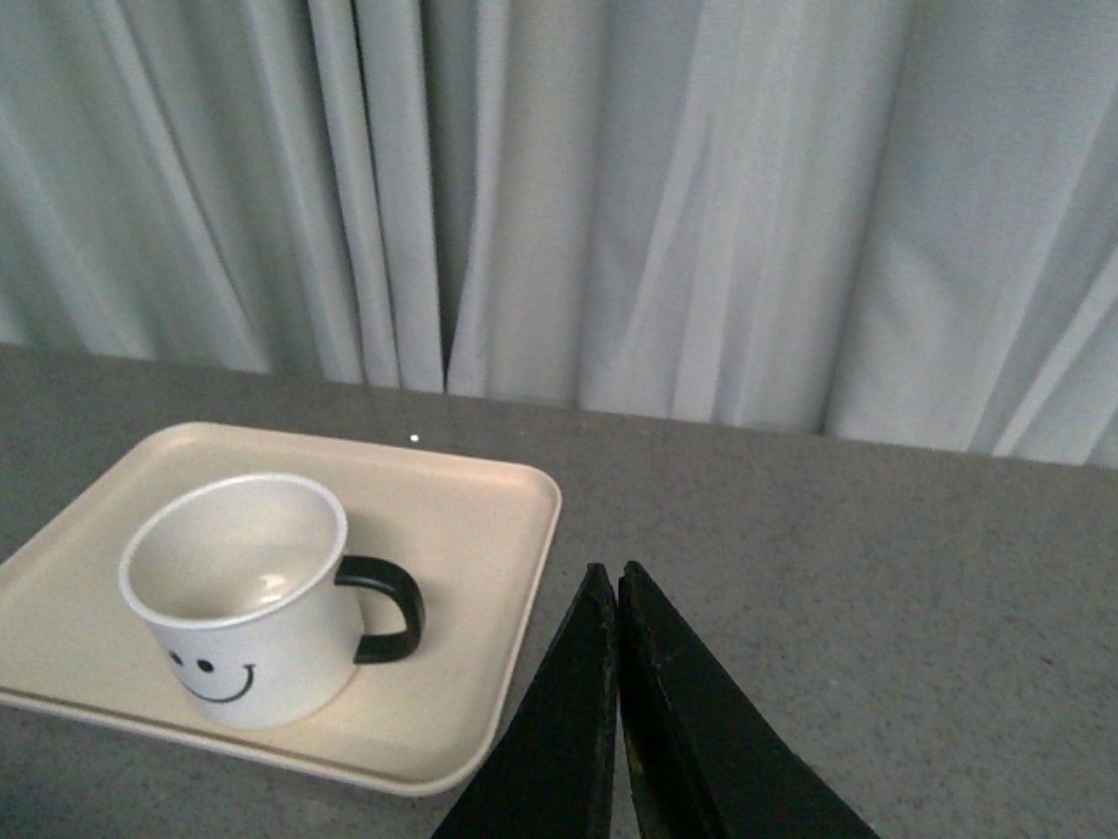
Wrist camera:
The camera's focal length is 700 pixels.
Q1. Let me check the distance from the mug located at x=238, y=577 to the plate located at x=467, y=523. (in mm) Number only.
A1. 140

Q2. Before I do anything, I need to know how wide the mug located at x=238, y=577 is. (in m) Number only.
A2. 0.086

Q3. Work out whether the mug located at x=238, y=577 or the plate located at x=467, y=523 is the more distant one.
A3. plate

